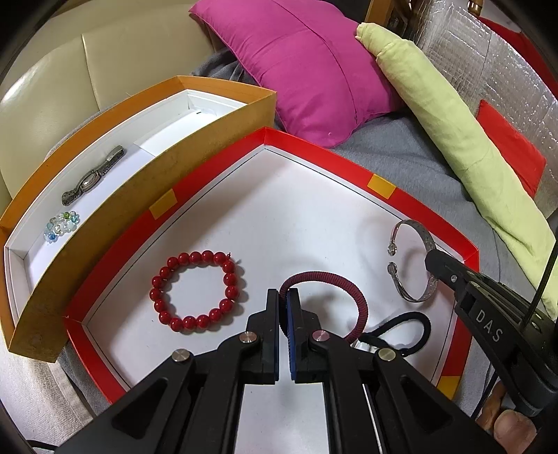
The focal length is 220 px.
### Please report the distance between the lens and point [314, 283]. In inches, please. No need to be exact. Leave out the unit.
6

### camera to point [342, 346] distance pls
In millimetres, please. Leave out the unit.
72

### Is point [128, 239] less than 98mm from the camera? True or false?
False

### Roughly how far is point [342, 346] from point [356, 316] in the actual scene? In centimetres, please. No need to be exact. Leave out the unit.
7

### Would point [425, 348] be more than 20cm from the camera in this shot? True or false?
False

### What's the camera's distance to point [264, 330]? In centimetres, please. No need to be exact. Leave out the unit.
9

